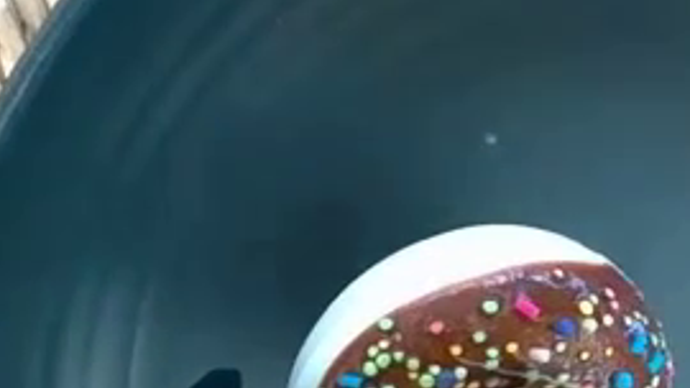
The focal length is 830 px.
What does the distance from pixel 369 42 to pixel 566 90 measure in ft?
0.10

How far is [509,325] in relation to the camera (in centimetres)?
9.1

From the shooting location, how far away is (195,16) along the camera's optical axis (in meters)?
0.10

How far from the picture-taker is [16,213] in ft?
0.30

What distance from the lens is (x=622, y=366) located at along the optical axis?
0.319 ft

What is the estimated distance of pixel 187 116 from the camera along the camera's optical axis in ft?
0.35

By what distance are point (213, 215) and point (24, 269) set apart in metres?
0.03

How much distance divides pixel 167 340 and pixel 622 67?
77 mm

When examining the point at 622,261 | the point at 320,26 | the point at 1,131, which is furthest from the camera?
the point at 622,261

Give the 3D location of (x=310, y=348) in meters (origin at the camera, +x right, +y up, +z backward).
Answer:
(-0.004, -0.018, -0.097)

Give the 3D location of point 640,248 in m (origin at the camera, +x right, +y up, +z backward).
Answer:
(0.045, -0.009, -0.135)

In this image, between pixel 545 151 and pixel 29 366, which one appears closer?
pixel 29 366

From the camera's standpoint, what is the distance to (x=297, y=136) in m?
0.12

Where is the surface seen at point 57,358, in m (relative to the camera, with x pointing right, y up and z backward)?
(-0.038, -0.022, -0.105)

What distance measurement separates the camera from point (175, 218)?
0.11m

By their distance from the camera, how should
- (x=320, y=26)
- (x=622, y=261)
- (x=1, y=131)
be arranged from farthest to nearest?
(x=622, y=261)
(x=320, y=26)
(x=1, y=131)

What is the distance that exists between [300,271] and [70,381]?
0.04 m

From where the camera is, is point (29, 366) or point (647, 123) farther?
point (647, 123)

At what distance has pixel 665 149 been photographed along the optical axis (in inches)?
5.20

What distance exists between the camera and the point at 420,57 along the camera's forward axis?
11.8cm

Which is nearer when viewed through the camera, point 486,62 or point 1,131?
point 1,131

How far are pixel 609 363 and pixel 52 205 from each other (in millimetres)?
67

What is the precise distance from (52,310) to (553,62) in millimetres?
78
